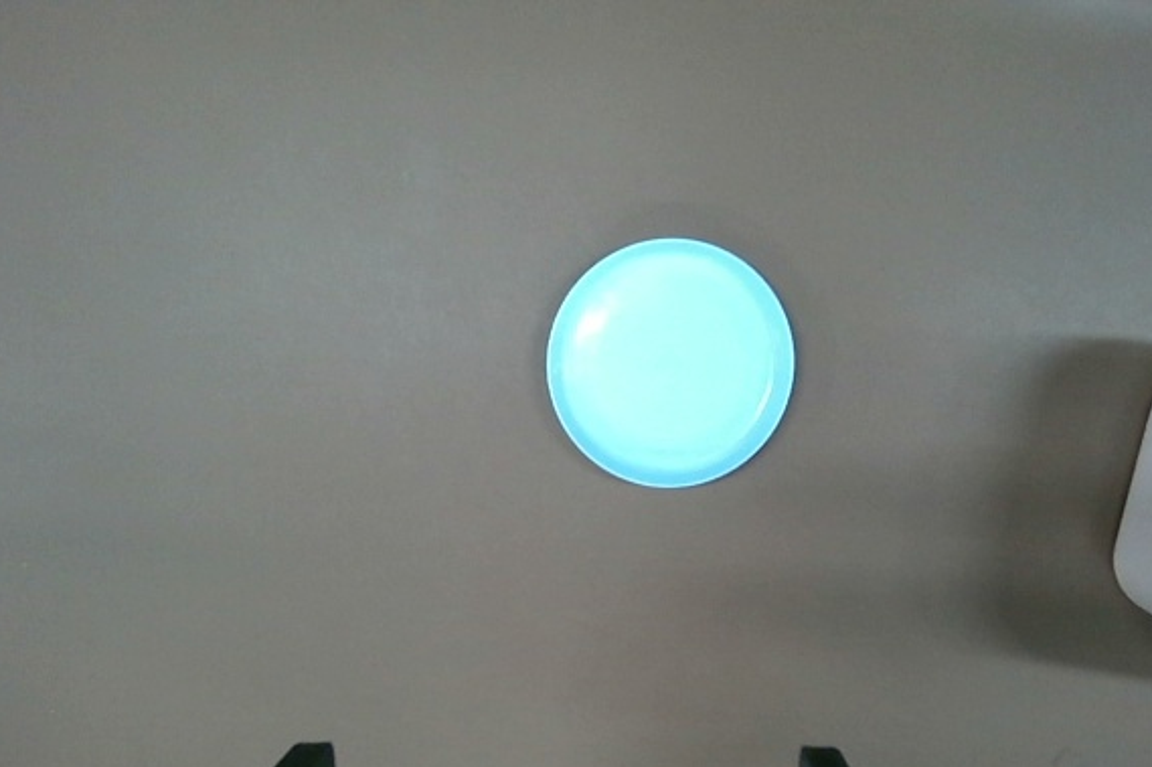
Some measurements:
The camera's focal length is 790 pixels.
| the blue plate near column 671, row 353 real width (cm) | 18.5 |
